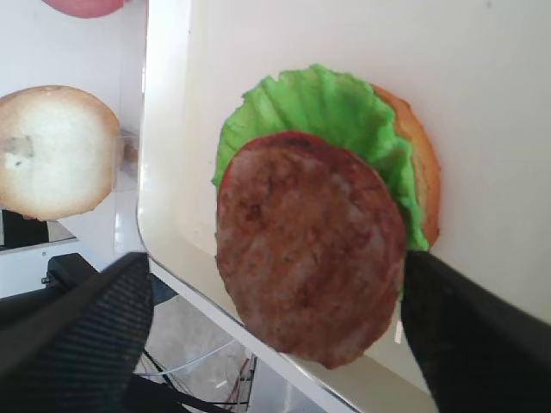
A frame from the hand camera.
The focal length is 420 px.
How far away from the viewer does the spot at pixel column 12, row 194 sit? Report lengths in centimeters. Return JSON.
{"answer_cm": 27.3}

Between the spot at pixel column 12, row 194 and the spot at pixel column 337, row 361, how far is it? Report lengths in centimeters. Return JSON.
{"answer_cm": 23.1}

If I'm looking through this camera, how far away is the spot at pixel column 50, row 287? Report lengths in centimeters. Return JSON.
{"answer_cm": 42.7}

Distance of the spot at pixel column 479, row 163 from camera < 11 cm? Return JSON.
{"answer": false}

